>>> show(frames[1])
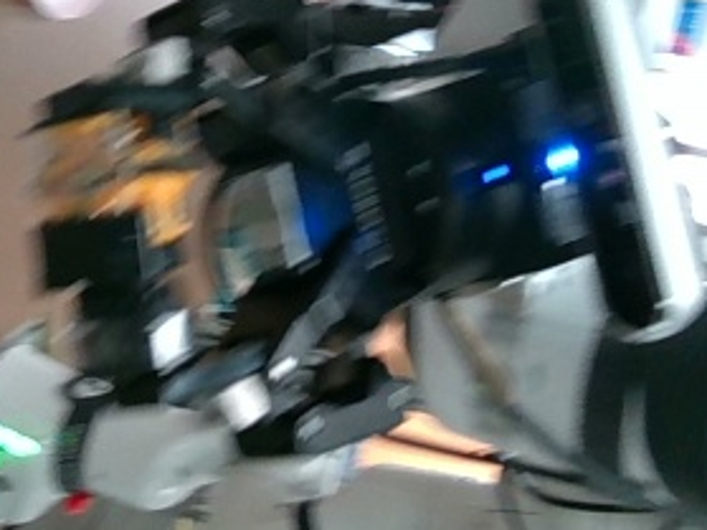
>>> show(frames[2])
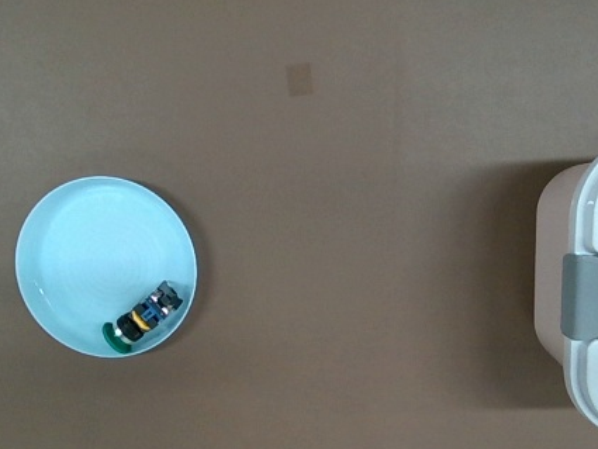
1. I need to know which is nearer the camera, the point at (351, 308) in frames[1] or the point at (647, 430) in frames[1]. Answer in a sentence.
Comparing the point at (351, 308) in frames[1] with the point at (647, 430) in frames[1], the nearer to the camera is the point at (351, 308) in frames[1].
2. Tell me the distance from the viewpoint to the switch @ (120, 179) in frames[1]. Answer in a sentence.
From the lens, the switch @ (120, 179) in frames[1] is about 0.320 m away.
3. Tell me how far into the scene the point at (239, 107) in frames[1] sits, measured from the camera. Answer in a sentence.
Along the camera's viewing axis, the point at (239, 107) in frames[1] is 0.299 m out.
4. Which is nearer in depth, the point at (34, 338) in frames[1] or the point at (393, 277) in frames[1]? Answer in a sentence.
Comparing the point at (34, 338) in frames[1] and the point at (393, 277) in frames[1], the smaller distance from the camera belongs to the point at (393, 277) in frames[1].
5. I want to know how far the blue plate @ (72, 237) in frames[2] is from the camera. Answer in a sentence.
The blue plate @ (72, 237) in frames[2] lies at roughly 0.554 m from the camera.
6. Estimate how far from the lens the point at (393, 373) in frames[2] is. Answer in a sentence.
The estimated depth of the point at (393, 373) in frames[2] from the camera is 0.562 m.
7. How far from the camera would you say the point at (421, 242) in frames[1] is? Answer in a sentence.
The point at (421, 242) in frames[1] has a depth from the camera of 0.294 m.
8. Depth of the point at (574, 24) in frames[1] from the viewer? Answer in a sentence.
From where the picture was taken, the point at (574, 24) in frames[1] is about 0.276 m away.
